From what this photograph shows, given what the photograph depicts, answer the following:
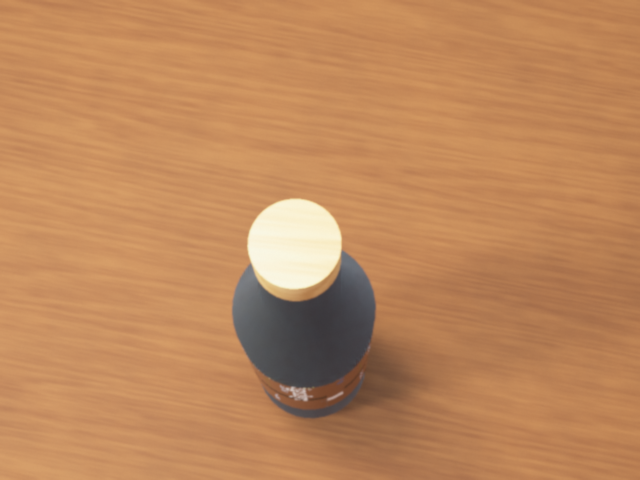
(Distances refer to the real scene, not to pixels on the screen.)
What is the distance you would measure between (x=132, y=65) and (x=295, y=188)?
0.425 ft

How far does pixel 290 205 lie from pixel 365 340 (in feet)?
0.32

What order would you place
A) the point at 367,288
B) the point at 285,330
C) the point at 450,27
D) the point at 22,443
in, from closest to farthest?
1. the point at 285,330
2. the point at 367,288
3. the point at 22,443
4. the point at 450,27

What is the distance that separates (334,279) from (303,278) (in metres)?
0.02

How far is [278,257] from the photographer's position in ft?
0.99

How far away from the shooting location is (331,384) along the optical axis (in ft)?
1.34

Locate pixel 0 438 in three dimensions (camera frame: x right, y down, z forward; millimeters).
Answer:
(-175, 108, 514)

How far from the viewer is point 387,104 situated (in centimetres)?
57.0

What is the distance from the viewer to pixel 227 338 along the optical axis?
1.735 ft

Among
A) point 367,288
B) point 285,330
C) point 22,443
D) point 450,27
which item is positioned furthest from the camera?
point 450,27

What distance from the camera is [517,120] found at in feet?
1.85

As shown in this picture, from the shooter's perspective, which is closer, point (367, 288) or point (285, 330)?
point (285, 330)

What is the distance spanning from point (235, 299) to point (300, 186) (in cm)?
17.7

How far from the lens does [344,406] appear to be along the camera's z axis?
514 millimetres

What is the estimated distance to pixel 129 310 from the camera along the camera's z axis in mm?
534

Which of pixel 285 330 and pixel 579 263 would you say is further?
pixel 579 263

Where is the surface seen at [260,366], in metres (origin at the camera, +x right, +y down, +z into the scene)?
(-0.024, 0.052, 0.386)

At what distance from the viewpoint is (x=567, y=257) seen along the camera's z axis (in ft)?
1.77

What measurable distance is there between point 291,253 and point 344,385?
0.483 ft

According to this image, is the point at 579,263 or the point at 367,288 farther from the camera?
the point at 579,263

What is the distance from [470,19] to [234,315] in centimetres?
29.0

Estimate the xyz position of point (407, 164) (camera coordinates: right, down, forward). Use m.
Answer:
(0.052, -0.045, 0.558)

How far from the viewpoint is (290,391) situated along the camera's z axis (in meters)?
0.42
